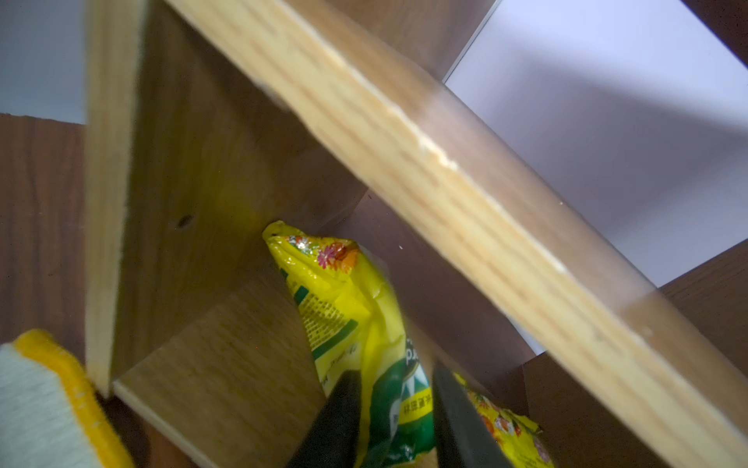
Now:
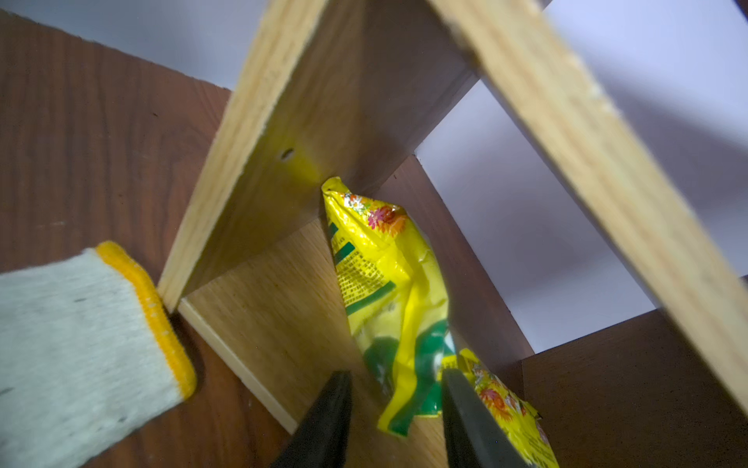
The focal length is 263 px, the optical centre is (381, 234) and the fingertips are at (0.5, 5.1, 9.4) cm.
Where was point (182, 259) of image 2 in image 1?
[98, 345]
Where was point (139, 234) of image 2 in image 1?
[73, 313]
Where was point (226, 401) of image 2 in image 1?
out of view
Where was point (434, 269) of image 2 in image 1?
[389, 304]
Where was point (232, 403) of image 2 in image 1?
out of view
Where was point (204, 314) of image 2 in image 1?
[141, 395]
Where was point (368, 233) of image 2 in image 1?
[319, 273]
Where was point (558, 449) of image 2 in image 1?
[564, 460]
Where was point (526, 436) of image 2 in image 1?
[521, 460]
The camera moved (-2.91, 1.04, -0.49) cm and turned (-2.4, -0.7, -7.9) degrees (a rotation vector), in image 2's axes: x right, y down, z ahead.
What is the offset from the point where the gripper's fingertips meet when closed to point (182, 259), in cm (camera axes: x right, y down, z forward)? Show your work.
Same point in image 1: (98, 345)
Lens distortion: small
Without the rotation = (98, 345) rotated by (2.4, 0.7, 7.9) degrees = (97, 293)
Disparity in x = 97 - 182 = -85 px
Pixels from centre = 97 - 381 = -284 px
Depth = (focal length * move right - pixels from centre * move ahead) / disparity = (263 * (-2.91) - (-284) * (-0.49)) / (-85) = (-765.33 - 139.16) / (-85) = -904.49 / (-85) = 10.6 cm
Right of the camera = (x - centre x) * depth / focal length = (182 - 381) * 10.6 / 263 = -8.0 cm
Down from the camera = (y - centre y) * depth / focal length = (259 - 234) * 10.6 / 263 = 1.0 cm
Offset = (right, down, depth) - fingertips = (-8.0, 1.0, 10.6) - (0.5, 5.1, 9.4) = (-8.5, -4.1, 1.2) cm
Would the fingertips close on that exact spot? no
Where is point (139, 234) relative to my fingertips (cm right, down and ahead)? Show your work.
Same point in image 1: (73, 313)
Lens distortion: small
Without the rotation = (73, 313) rotated by (2.4, 0.7, 7.9) degrees = (76, 258)
Disparity in x = 76 - 139 = -63 px
Pixels from centre = 76 - 381 = -305 px
Depth = (focal length * move right - pixels from centre * move ahead) / disparity = (263 * (-2.91) - (-305) * (-0.49)) / (-63) = (-765.33 - 149.45) / (-63) = -914.78 / (-63) = 14.5 cm
Right of the camera: about -13.5 cm
Down from the camera: about 0.0 cm
Offset = (right, down, depth) - fingertips = (-13.5, 0.0, 14.5) - (0.5, 5.1, 9.4) = (-14.0, -5.1, 5.1) cm
Would the fingertips close on that exact spot? no
